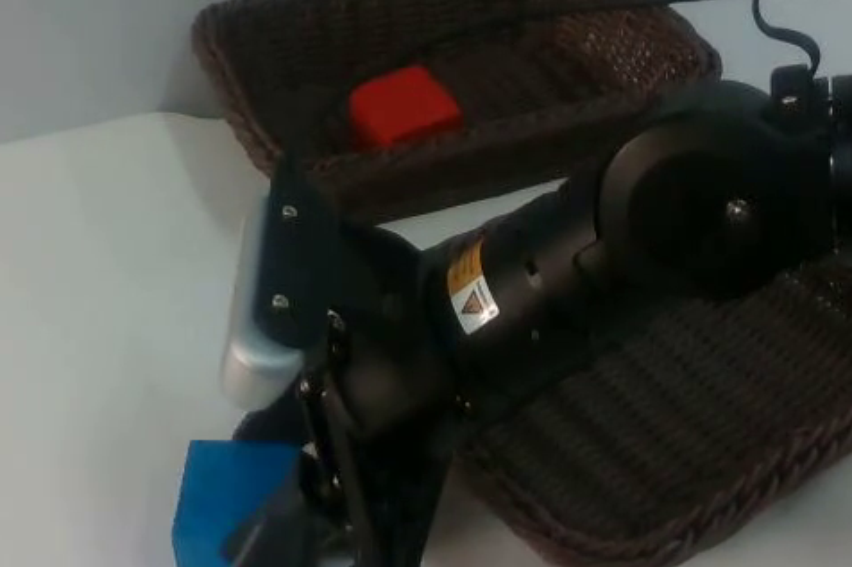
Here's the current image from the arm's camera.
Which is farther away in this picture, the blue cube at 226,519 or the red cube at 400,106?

the red cube

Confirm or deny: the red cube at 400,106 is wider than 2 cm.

yes

